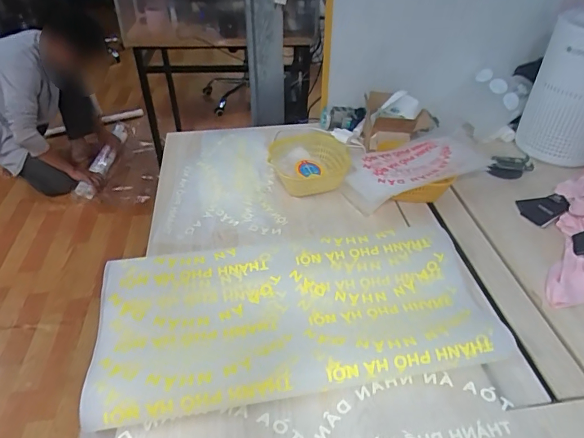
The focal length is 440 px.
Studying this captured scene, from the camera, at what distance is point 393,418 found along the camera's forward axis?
59.0 centimetres

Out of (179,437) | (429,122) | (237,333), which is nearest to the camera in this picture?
(179,437)

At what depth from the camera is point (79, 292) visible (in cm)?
176.9

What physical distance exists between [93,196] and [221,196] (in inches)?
59.67

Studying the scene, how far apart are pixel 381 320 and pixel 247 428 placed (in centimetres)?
25.8

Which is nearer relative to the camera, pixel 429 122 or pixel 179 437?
pixel 179 437

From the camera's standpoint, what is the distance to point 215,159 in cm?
108.3

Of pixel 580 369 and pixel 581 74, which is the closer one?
pixel 580 369

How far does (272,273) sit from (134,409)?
0.29m

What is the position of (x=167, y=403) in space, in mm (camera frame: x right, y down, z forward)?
(-158, 236, 554)

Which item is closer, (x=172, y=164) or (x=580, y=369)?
(x=580, y=369)

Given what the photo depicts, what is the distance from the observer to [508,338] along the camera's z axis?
674 mm

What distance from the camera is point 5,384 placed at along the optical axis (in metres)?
1.48

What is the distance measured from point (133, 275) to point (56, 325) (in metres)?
1.19

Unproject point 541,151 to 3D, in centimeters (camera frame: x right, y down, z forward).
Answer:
(68.2, -18.4, 119.1)

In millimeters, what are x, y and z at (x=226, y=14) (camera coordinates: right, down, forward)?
(-285, -882, 1880)

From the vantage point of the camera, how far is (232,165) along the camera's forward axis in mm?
1047

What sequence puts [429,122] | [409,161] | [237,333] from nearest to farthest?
[237,333], [409,161], [429,122]

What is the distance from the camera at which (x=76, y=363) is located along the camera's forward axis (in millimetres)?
1524

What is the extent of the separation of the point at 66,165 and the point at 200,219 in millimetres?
1680

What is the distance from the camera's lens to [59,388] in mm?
1457

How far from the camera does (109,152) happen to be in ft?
8.21

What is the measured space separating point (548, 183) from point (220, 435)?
0.93 metres
